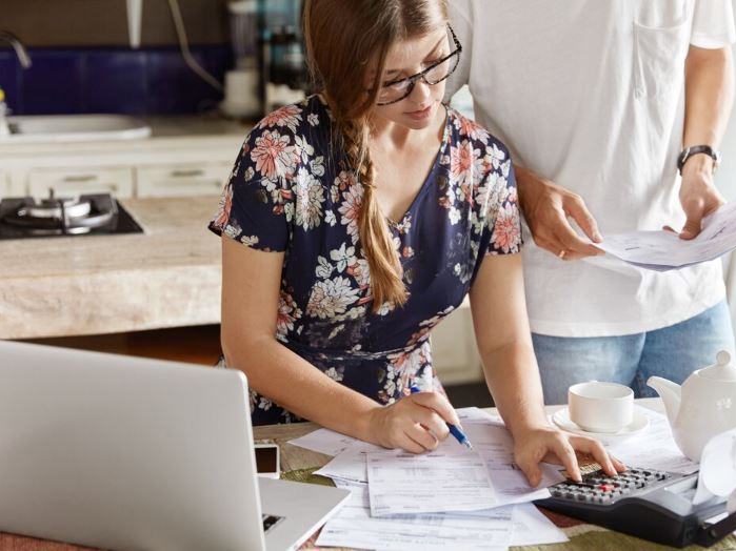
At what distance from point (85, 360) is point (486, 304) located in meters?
0.79

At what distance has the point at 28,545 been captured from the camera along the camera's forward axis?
3.83 feet

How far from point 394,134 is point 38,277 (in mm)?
962

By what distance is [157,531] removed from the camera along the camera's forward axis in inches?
43.6

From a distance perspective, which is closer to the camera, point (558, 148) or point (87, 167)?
point (558, 148)

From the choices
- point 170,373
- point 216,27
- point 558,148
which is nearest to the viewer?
point 170,373

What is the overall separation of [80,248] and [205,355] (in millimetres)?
377

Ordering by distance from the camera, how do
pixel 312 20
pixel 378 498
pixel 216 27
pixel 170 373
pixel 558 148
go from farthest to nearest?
pixel 216 27
pixel 558 148
pixel 312 20
pixel 378 498
pixel 170 373

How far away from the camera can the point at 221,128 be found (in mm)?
4278

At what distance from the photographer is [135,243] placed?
2.52 meters

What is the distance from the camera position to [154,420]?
3.38 ft

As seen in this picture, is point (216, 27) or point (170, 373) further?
point (216, 27)

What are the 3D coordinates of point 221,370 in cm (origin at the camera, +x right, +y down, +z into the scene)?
(-14, 9, 99)

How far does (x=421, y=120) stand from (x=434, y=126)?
16cm

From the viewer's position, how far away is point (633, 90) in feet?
5.70

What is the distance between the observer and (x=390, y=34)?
4.68ft

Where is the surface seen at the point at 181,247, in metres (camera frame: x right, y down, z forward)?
(-0.43, -0.06, 2.47)

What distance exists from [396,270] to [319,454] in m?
0.32

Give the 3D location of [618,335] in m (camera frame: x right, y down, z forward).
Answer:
(0.42, 0.10, 1.79)

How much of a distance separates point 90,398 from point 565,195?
92 cm

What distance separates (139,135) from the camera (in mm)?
4059

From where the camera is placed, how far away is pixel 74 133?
14.5 ft

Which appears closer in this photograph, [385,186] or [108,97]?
[385,186]
